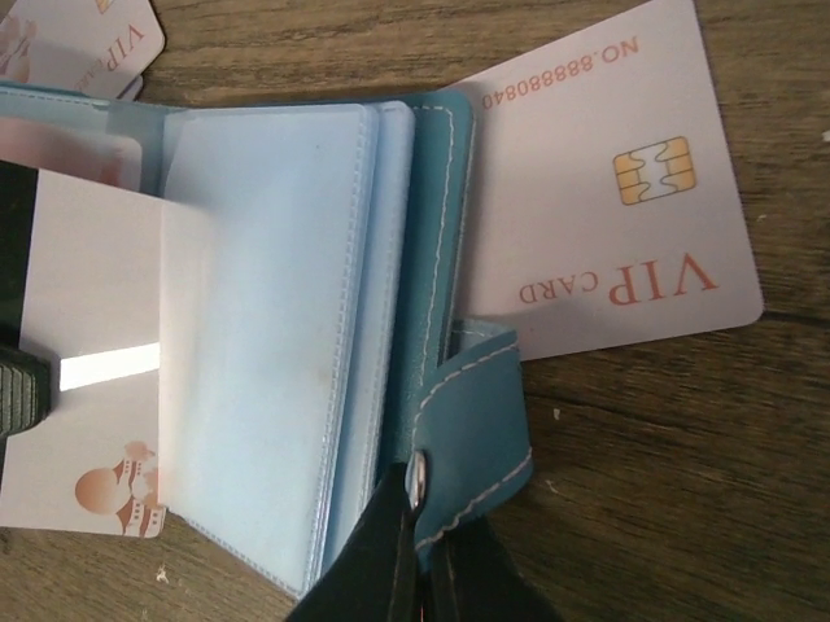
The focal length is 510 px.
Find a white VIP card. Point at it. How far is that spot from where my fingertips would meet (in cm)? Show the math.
Where the fingertips would meet: at (420, 493), depth: about 9.5 cm
White VIP card: at (606, 240), depth: about 8.6 cm
Forward = object depth - fingertip depth = 8.6 - 9.5 = -0.9 cm
Right of the fingertips: about 3.1 cm
Down from the fingertips: about -4.6 cm
Total distance = sqrt(forward^2 + right^2 + down^2) = sqrt((-0.9)^2 + 3.1^2 + (-4.6)^2) = 5.6 cm
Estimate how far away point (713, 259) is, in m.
0.079
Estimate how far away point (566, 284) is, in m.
0.089
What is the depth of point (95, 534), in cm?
15.1
